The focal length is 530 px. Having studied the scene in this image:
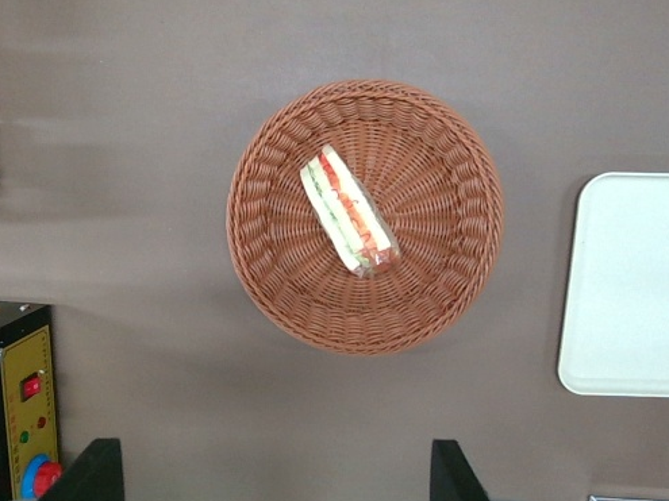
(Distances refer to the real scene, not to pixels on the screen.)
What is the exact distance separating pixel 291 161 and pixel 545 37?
304 mm

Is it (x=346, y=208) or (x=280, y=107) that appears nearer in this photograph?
(x=346, y=208)

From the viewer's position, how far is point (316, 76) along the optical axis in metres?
0.591

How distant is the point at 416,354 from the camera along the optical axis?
2.100ft

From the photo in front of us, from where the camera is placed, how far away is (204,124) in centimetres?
60.3

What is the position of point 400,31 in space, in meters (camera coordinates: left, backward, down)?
(-0.071, -0.582, -0.236)

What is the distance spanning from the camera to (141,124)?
60.5 cm

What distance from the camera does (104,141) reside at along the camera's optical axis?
0.609m

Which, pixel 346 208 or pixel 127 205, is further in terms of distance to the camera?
pixel 127 205

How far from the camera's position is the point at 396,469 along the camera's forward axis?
26.19 inches

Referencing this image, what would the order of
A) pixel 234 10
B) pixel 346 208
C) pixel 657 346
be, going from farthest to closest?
1. pixel 657 346
2. pixel 234 10
3. pixel 346 208

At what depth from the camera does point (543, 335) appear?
0.632 meters

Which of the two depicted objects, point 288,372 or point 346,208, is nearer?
point 346,208

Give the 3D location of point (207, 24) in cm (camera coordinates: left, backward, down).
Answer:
(14.0, -58.6, -24.8)

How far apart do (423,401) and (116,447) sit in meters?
0.553

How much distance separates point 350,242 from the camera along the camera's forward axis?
49.9 cm

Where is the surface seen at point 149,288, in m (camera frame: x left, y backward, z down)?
(0.228, -0.635, 0.047)

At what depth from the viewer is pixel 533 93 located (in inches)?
23.20

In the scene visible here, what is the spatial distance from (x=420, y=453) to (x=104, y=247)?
472 millimetres

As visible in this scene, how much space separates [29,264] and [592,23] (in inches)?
27.69

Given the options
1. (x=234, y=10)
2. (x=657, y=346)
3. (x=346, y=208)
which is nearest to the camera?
(x=346, y=208)

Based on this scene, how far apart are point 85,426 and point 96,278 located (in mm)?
202

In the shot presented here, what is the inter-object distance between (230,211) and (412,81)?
24.6cm
